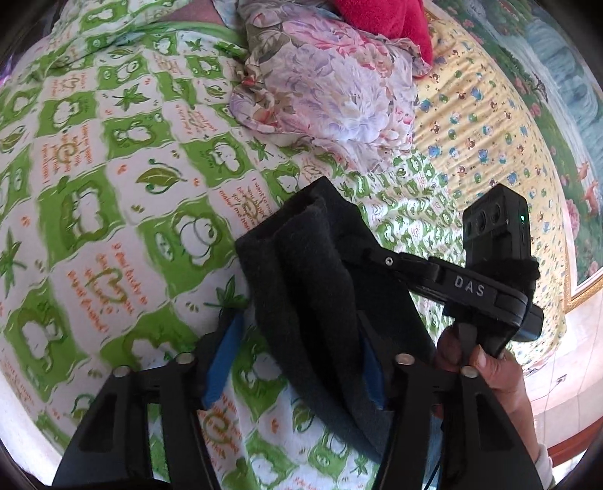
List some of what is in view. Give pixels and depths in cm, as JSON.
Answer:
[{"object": "green-checked bedsheet", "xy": [113, 195], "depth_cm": 8.7}, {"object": "dark pants", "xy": [317, 287], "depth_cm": 10.2}]

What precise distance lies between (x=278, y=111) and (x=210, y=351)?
0.719ft

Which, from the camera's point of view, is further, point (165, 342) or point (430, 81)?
point (430, 81)

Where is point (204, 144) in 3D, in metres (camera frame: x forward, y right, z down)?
(0.138, -0.063, -0.074)

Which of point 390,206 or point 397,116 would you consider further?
point 397,116

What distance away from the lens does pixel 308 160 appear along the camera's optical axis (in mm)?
210

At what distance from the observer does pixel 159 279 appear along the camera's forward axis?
0.093 metres

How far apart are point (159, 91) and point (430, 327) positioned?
0.417 metres

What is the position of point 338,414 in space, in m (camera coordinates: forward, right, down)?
(0.104, 0.023, 0.090)

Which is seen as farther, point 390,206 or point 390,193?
point 390,193

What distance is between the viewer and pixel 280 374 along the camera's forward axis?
0.114m

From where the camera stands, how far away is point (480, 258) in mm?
152

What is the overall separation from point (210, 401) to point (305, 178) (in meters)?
0.178

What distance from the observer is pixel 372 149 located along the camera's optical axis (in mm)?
364

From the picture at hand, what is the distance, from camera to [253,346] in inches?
4.40

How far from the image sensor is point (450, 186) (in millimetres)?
503

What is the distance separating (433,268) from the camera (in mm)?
119

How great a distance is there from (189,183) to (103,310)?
0.083m
